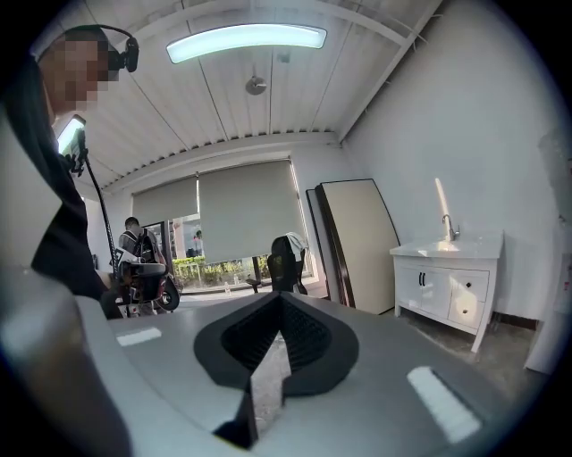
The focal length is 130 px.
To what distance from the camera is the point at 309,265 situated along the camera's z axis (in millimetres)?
2358

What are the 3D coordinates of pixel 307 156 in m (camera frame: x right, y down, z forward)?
(0.440, -1.276, 2.351)

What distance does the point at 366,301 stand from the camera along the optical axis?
52.67 inches

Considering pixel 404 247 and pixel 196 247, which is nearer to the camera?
pixel 404 247

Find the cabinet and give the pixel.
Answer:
[446, 288]

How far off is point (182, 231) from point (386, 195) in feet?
11.697

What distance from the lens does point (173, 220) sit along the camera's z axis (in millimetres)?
2232

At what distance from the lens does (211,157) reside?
2152 mm

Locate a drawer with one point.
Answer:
(466,286)

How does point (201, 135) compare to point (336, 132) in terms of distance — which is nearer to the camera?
point (201, 135)

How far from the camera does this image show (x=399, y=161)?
1365 millimetres

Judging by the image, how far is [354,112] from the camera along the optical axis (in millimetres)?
1666

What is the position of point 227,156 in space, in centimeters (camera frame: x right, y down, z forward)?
(-101.6, -123.1, 218.5)

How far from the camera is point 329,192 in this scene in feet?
5.895

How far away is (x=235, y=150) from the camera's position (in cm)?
214.9

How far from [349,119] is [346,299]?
2.840m

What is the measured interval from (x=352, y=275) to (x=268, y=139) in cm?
250.7

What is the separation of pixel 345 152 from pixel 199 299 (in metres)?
3.845

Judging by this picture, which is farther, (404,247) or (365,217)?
(365,217)
